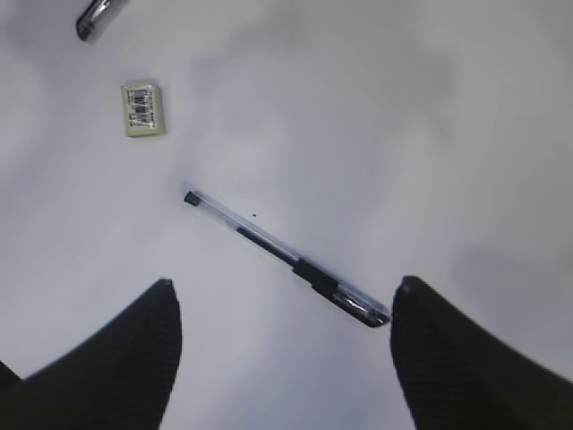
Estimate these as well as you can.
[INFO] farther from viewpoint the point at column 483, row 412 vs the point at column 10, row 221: The point at column 10, row 221
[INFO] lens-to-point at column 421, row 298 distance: 101 millimeters
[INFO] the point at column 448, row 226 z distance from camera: 280 millimeters
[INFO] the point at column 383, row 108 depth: 281 millimeters
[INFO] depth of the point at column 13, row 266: 298 millimeters
